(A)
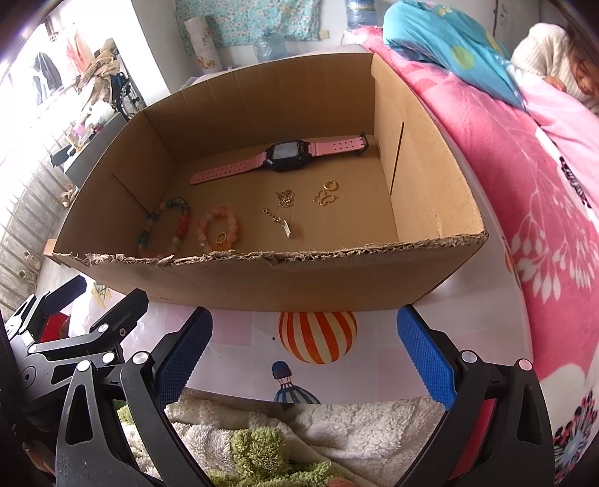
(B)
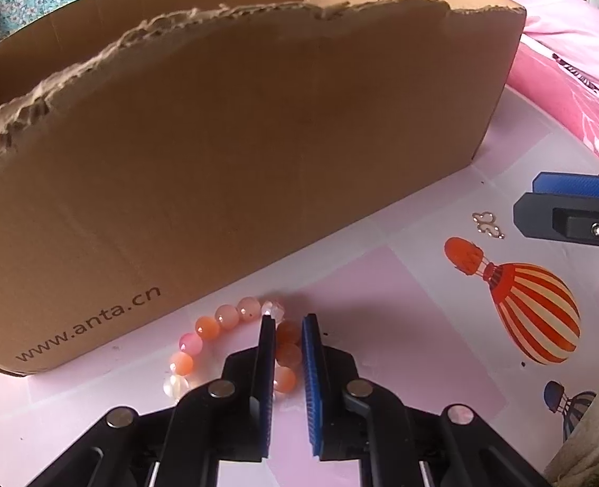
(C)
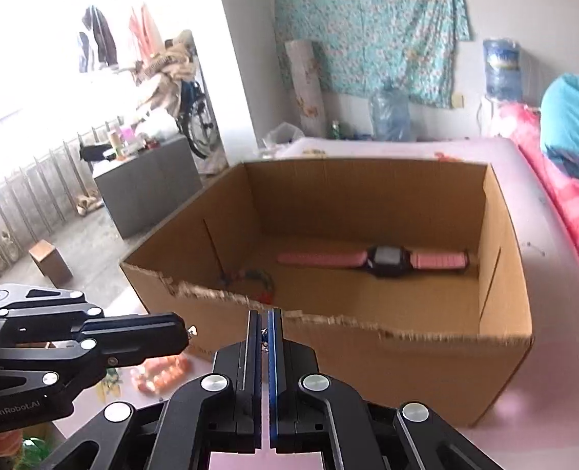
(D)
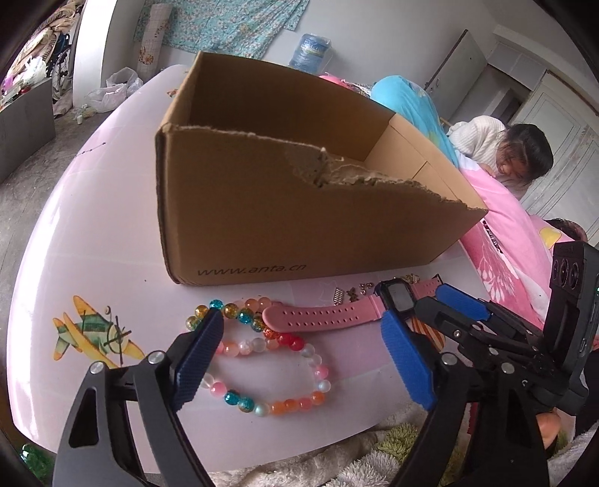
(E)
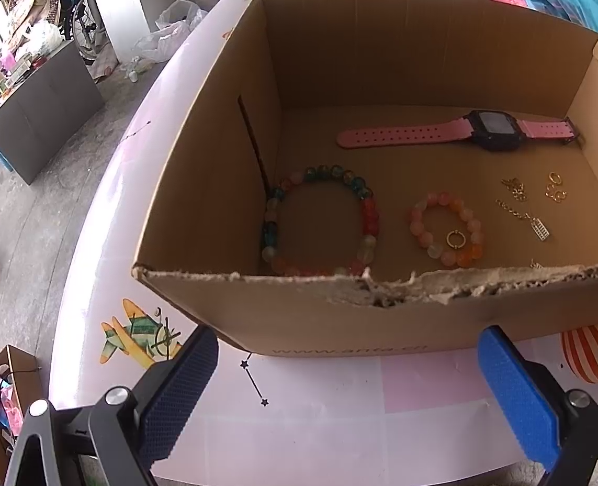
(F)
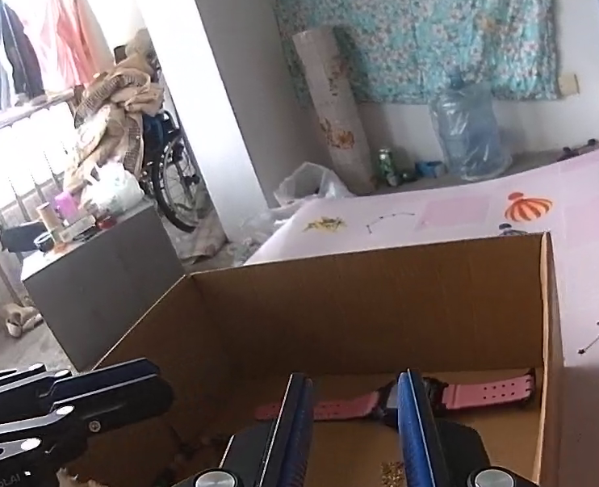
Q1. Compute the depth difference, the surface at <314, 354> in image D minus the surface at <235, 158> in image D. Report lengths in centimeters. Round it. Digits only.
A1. 8

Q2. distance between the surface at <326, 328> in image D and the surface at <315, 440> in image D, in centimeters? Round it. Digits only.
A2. 9

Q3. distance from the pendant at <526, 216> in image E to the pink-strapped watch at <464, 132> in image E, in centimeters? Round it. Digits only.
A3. 9

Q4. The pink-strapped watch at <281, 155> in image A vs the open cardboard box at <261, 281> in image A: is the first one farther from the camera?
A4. Yes

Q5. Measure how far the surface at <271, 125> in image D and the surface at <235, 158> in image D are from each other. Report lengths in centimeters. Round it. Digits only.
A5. 25

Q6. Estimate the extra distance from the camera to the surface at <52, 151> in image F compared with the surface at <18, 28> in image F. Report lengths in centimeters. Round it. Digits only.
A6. 61

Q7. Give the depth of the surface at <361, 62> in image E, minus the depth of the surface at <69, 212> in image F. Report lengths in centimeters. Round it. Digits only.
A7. -152

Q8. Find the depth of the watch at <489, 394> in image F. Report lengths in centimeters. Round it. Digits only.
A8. 31

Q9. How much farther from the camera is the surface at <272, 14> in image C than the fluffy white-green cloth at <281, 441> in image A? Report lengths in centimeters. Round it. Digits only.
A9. 174

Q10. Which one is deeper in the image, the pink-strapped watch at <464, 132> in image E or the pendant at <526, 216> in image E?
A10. pink-strapped watch

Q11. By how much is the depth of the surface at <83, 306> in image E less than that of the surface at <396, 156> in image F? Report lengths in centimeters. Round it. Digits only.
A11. 210

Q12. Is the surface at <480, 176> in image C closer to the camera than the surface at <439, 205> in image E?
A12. No

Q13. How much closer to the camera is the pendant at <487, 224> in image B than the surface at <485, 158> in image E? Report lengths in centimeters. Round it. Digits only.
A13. 6

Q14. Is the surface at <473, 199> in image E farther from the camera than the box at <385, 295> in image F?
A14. No

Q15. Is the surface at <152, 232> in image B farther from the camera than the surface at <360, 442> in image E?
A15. No

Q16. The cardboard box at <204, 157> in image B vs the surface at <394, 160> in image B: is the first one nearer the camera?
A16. Yes

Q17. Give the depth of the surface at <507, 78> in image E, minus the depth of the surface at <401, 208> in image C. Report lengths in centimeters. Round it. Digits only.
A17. -11

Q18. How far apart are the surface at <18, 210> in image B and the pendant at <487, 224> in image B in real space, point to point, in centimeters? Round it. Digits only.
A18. 21

